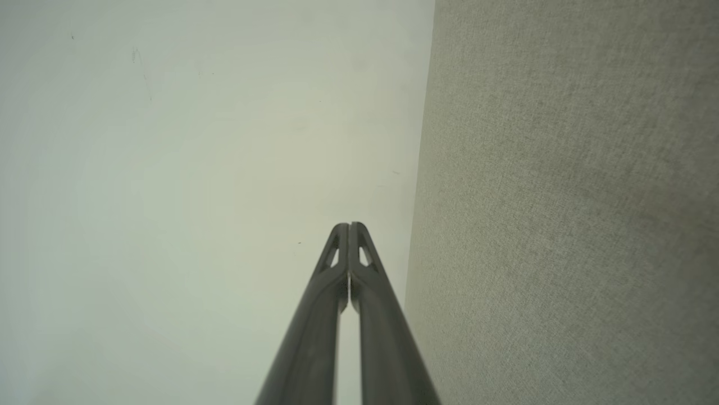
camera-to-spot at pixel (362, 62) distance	53.0 cm
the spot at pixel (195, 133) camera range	58.2 cm
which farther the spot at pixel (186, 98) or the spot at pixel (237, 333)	The spot at pixel (237, 333)
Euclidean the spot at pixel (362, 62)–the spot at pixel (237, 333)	74.4 cm
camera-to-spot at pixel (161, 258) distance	71.1 cm
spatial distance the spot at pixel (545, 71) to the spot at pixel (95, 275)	100.8 cm
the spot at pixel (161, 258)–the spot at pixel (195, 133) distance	35.6 cm
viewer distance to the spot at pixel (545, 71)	16.4 cm
